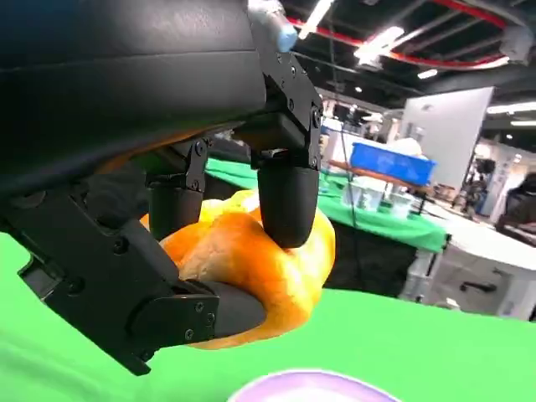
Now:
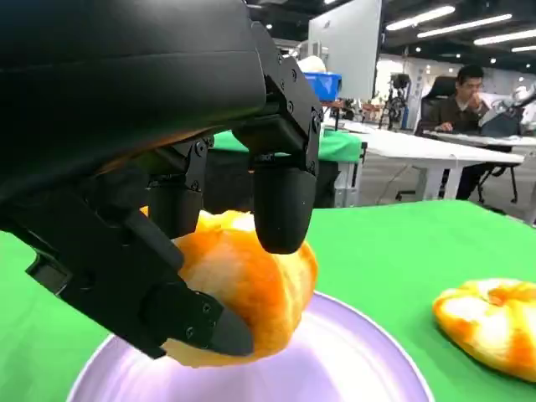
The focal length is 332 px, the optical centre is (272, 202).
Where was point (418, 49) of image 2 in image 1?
[509, 136]
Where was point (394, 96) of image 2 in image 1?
[475, 180]
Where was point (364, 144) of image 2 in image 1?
[448, 236]
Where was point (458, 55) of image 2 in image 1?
out of view
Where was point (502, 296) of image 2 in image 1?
out of view
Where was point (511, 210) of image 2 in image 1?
out of view
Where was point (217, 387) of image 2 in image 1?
out of view
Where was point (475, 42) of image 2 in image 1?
out of view
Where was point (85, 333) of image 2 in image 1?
[189, 387]
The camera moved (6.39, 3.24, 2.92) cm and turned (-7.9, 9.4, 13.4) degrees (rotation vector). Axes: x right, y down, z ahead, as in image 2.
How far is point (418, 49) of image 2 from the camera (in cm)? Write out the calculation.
In image 1: (509, 136)
Lens distortion: small
Corrected for the turn = (509, 136) rotated by (7.9, -9.4, -13.4) degrees = (419, 50)
Disparity in x = 419 - 418 = 1 px, too small to triangulate
Estimated depth ≈ 501.0 cm
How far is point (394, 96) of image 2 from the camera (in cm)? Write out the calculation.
In image 1: (475, 180)
Lens distortion: small
Corrected for the turn = (475, 180) rotated by (7.9, -9.4, -13.4) degrees = (396, 99)
Disparity in y = 99 - 96 = 3 px, too small to triangulate
Estimated depth ≈ 487.8 cm
